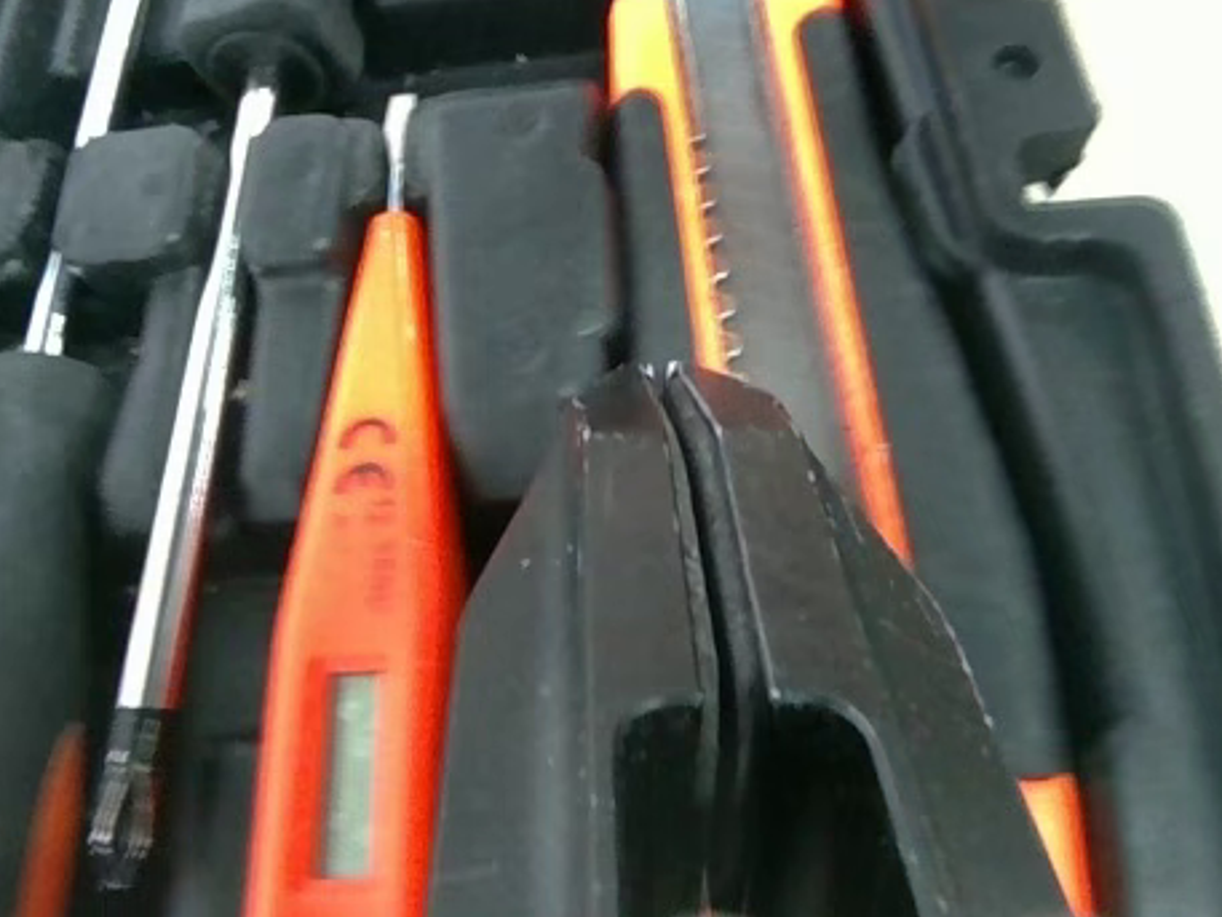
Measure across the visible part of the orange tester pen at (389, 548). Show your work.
Physical size ≈ 1.6 cm
Endpoints: (294, 537), (464, 557)
Size in pixels = √((464 - 294)² + (557 - 537)²) = 171 px
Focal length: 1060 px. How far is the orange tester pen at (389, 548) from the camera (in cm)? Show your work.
Depth = focal length × physical size / size in pixels = 1060 × 1.6 / 171 = 9.9 cm
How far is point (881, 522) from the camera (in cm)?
9.3
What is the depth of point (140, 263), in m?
0.12
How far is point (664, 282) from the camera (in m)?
0.11
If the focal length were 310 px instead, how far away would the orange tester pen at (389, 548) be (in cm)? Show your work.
Depth = focal length × physical size / size in pixels = 310 × 1.6 / 171 = 2.9 cm
